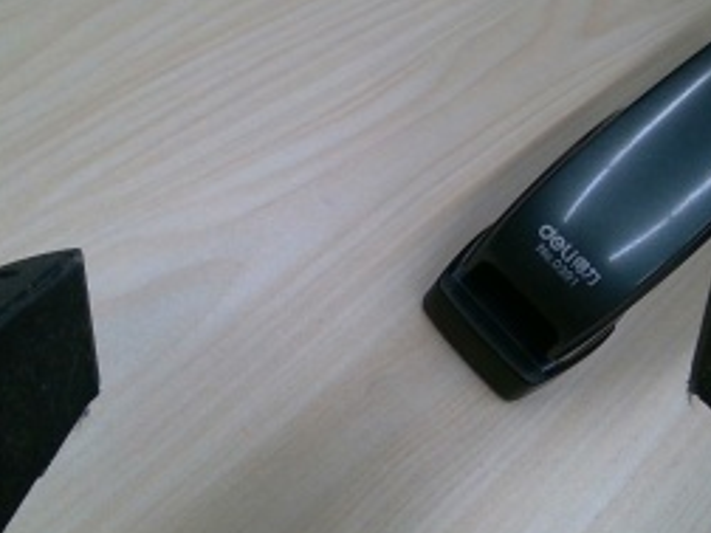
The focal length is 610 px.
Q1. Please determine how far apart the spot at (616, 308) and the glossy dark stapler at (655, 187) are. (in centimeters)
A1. 3.7cm

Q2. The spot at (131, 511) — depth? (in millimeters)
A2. 161mm

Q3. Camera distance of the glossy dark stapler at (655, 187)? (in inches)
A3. 6.7in

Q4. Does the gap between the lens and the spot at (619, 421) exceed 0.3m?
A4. no

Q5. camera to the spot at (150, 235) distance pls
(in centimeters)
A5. 20.0cm

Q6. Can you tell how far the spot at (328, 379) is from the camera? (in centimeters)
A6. 18.7cm

